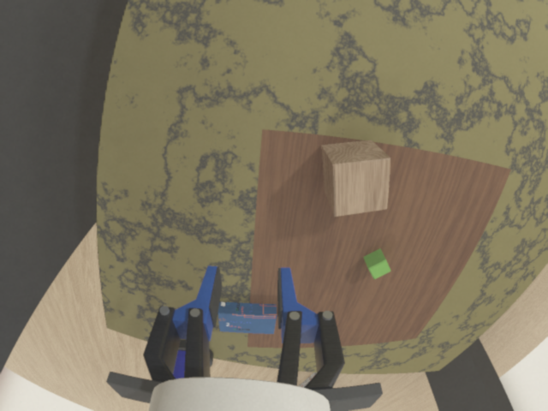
Okay, the cube near column 355, row 177 versus the box near column 247, row 318: which one's closer to the camera? -> the cube
Please determine how far apart the cube near column 355, row 177 and the box near column 247, row 318 are. -> roughly 24.6 cm
In terms of distance to the camera, which is greater: the spot at pixel column 105, row 219 or the spot at pixel column 66, row 101? -> the spot at pixel column 66, row 101
Is the spot at pixel column 416, row 345 less than 90 cm out from the lens? Answer yes or no. -> yes
